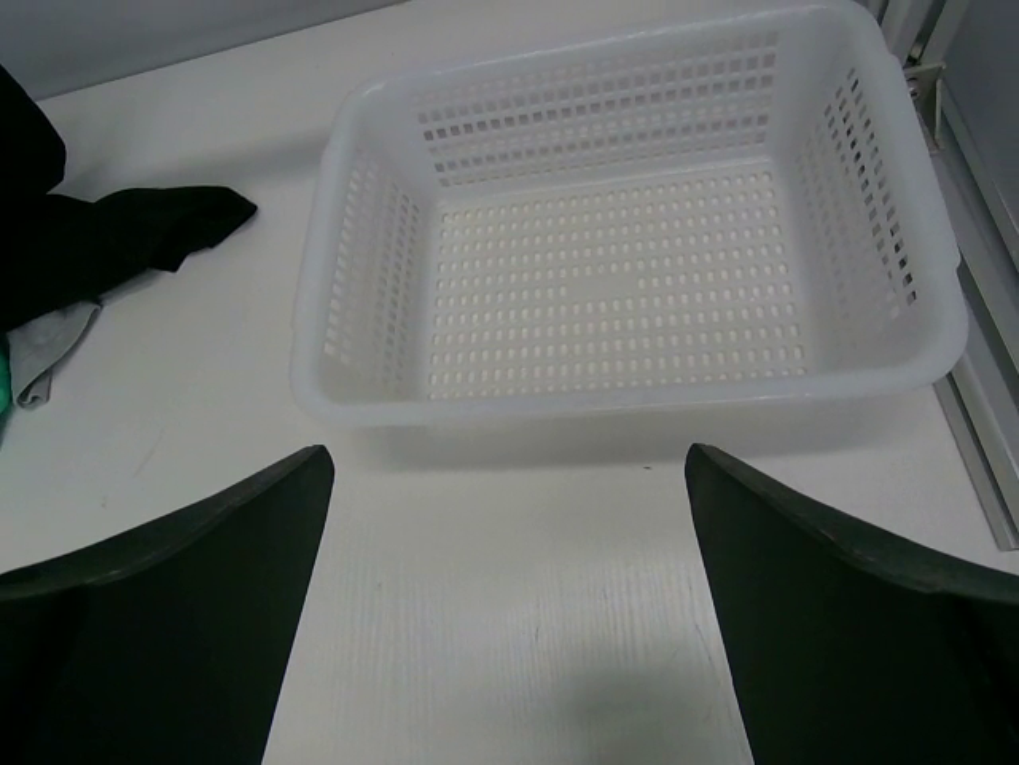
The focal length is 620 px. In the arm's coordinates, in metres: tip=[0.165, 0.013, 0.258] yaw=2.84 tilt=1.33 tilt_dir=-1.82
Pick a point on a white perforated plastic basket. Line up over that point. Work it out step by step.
White perforated plastic basket: pixel (691, 214)
Going straight down, the gripper lands at: (602, 594)
Error right in the picture: about 0.083 m
Error up in the picture: about 0.261 m
Picture right, in the arm's axes = (cos(yaw), sin(yaw)) = (cos(2.84), sin(2.84)) = (-0.955, 0.297)
Picture up, in the arm's axes = (-sin(yaw), cos(yaw)) = (-0.297, -0.955)
Move = error right * picture right + error up * picture up = 0.083 * (-0.955, 0.297) + 0.261 * (-0.297, -0.955) = (-0.157, -0.225) m
New position = tip + move = (0.165, 0.013) + (-0.157, -0.225) = (0.008, -0.212) m
Length of the move = sqrt((-0.157)^2 + (-0.225)^2) = 0.274 m
Lined up before moving (within 0.02 m)? 0.274 >= 0.02, so no
